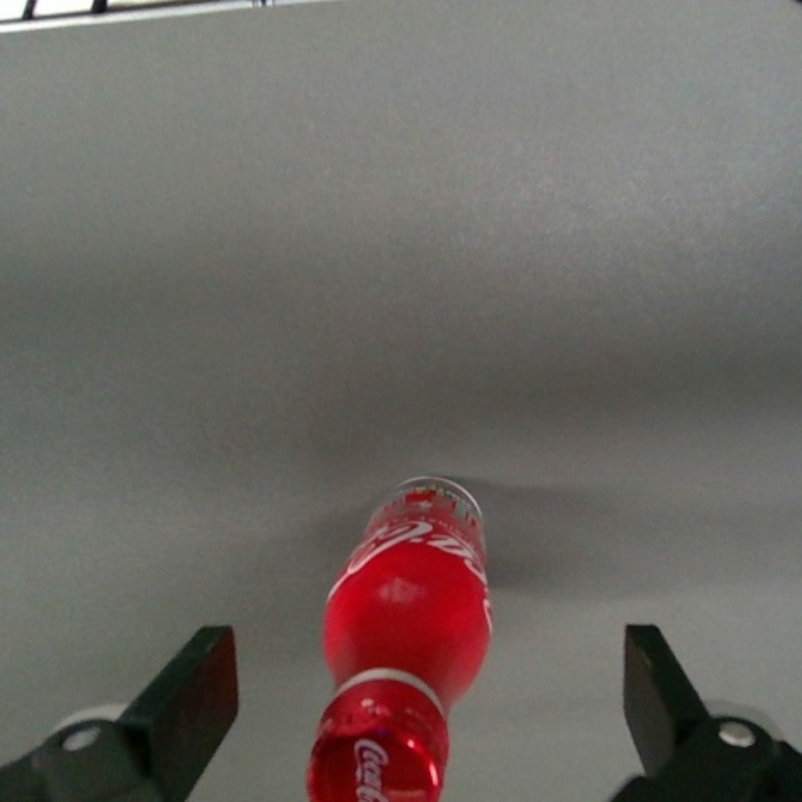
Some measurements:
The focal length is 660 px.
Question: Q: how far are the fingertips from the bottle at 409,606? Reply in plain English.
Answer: The gap from the gripper tips to the bottle at 409,606 is around 1.3 centimetres.

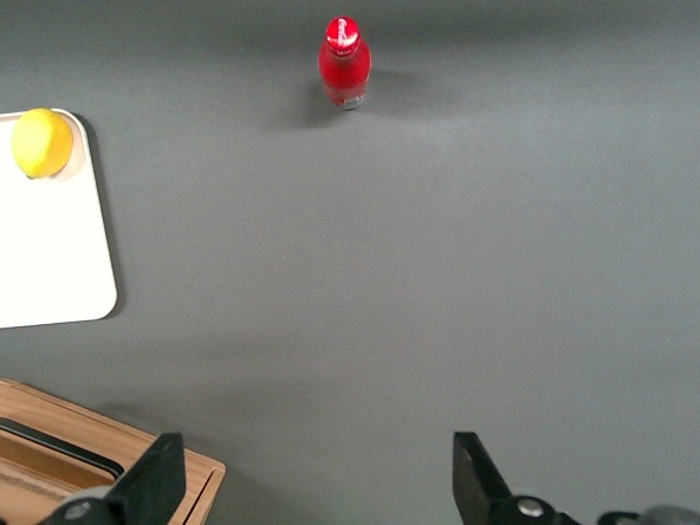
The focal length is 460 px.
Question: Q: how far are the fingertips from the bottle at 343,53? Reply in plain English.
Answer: The gap from the gripper tips to the bottle at 343,53 is around 37.2 centimetres.

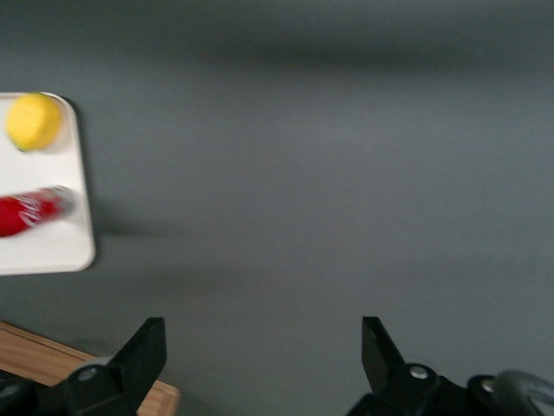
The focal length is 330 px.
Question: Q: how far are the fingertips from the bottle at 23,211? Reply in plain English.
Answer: The gap from the gripper tips to the bottle at 23,211 is around 39.0 centimetres.

